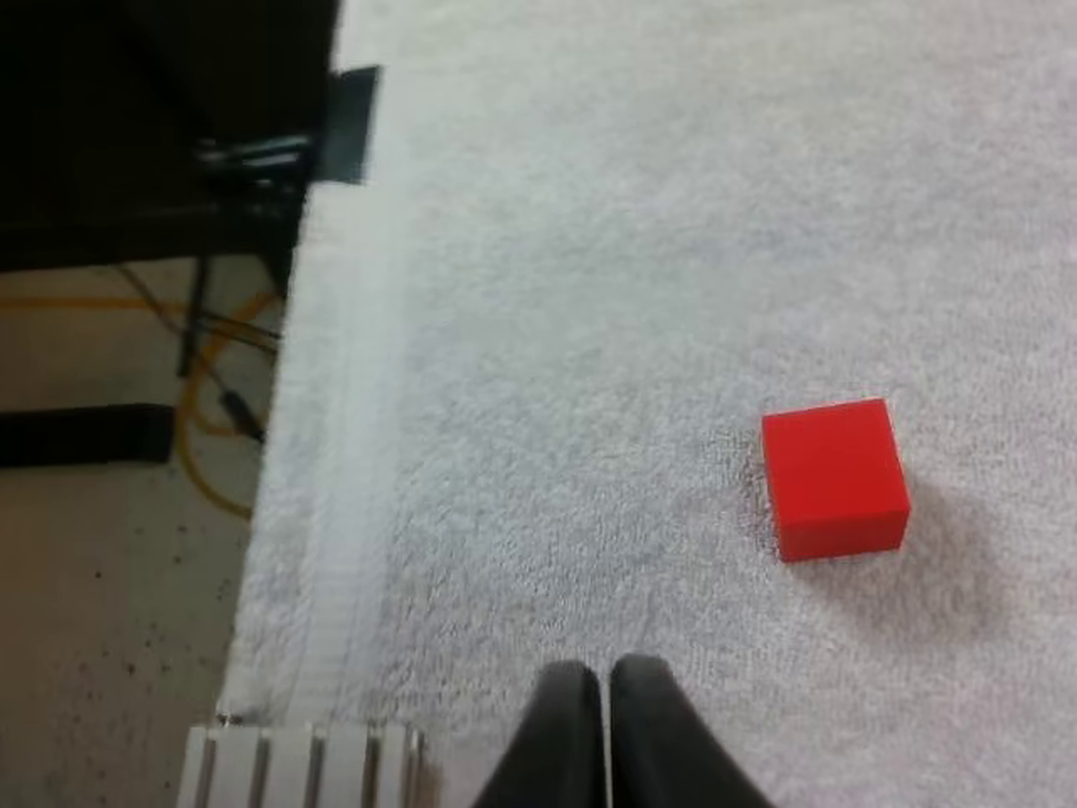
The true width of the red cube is 0.039 m.
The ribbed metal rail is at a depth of 0.329 m.
